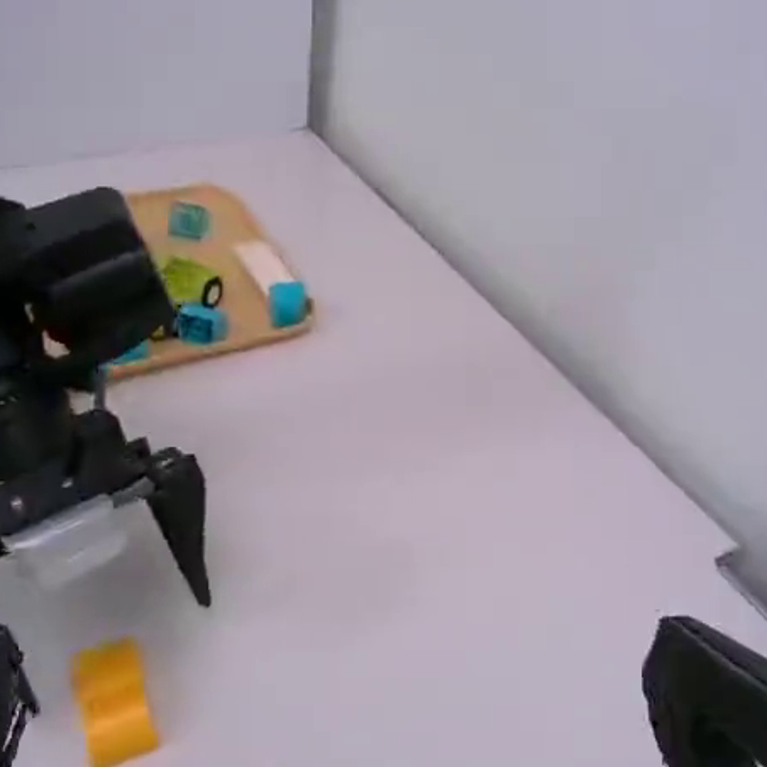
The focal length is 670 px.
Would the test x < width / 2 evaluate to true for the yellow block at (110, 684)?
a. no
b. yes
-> b
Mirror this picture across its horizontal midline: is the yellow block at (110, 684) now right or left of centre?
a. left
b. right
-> a
